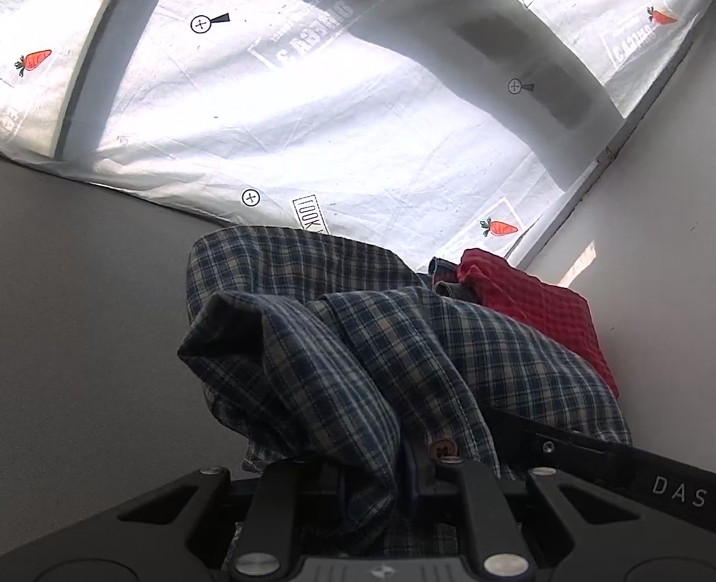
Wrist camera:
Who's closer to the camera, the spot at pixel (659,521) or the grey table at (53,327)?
the spot at pixel (659,521)
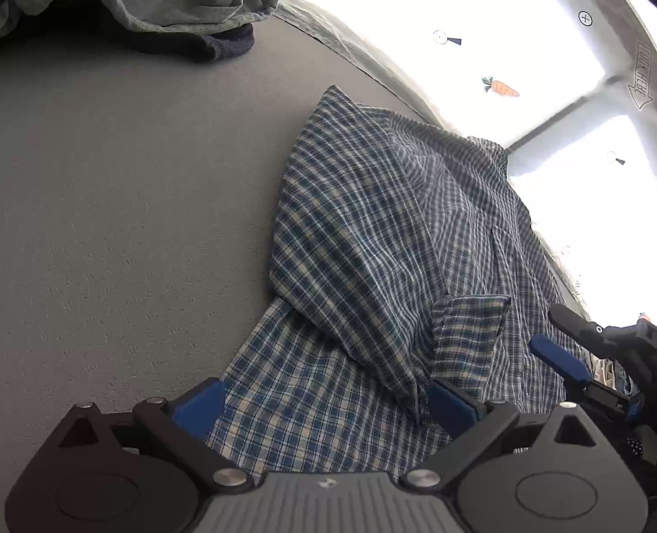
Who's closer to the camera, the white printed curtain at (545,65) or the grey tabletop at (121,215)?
the grey tabletop
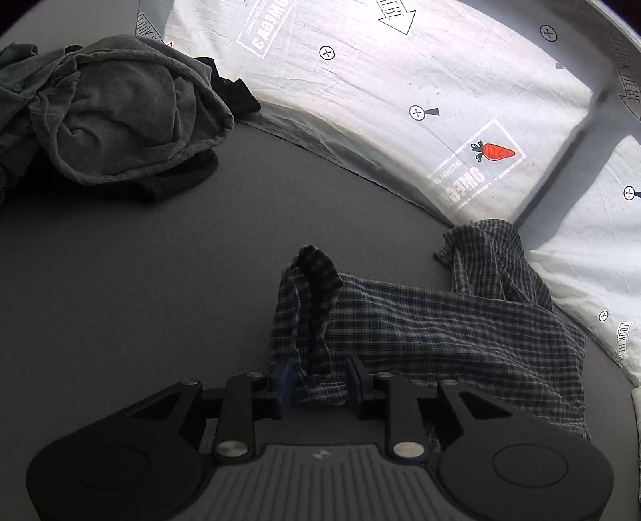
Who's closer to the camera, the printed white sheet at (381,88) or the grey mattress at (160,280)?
the grey mattress
